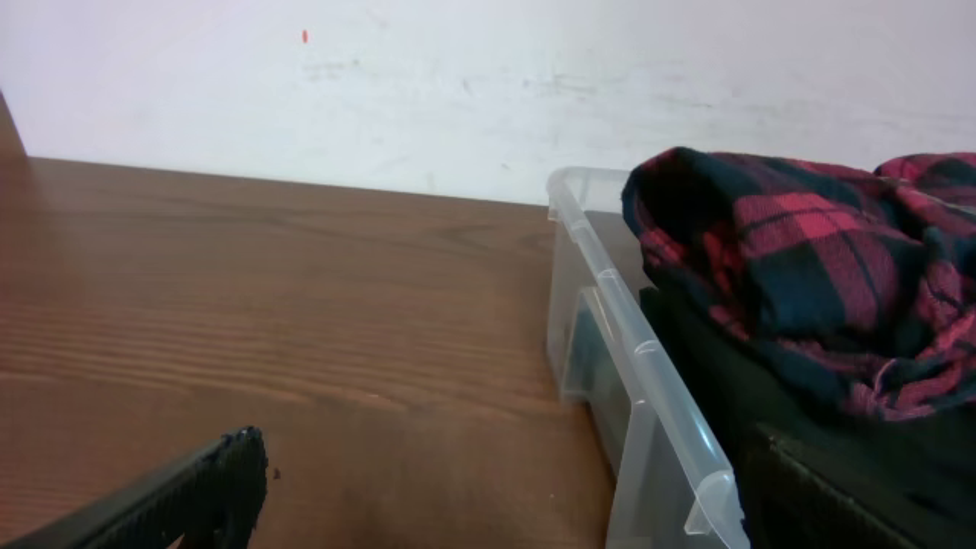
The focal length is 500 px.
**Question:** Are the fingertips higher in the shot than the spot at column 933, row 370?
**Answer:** No.

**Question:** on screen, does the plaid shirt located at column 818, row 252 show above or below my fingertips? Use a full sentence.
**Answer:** In the image, the plaid shirt located at column 818, row 252 is above the fingertips.

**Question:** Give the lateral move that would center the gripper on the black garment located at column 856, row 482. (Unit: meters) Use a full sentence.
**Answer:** Relative to the jaws, the side-to-side position of the black garment located at column 856, row 482 is 0.052 m to the right.

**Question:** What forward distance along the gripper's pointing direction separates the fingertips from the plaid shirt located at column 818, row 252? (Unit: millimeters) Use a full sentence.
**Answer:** In the gripper's forward direction, the gap from the tips to the plaid shirt located at column 818, row 252 measures 104 mm.

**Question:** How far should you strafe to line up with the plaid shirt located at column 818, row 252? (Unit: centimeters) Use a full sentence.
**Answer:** In the left-right direction, the plaid shirt located at column 818, row 252 is displaced from the claw by 12.7 cm to the right.

